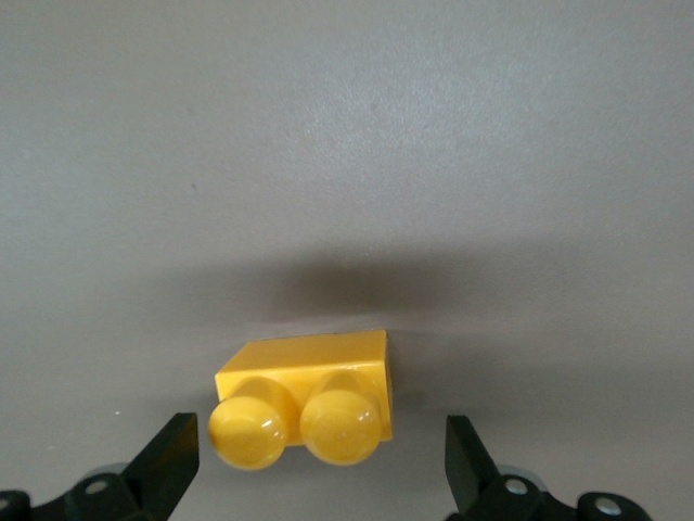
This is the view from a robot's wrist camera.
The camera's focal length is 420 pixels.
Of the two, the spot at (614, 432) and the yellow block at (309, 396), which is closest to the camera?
the yellow block at (309, 396)
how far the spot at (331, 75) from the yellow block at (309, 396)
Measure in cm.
around 12 centimeters
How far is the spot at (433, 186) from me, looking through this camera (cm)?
around 17 centimeters
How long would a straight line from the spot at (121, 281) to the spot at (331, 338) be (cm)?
around 10 centimeters
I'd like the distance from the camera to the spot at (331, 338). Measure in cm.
around 18 centimeters
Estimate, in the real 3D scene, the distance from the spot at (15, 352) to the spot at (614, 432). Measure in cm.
around 27 centimeters
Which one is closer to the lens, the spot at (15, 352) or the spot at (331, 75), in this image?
the spot at (331, 75)
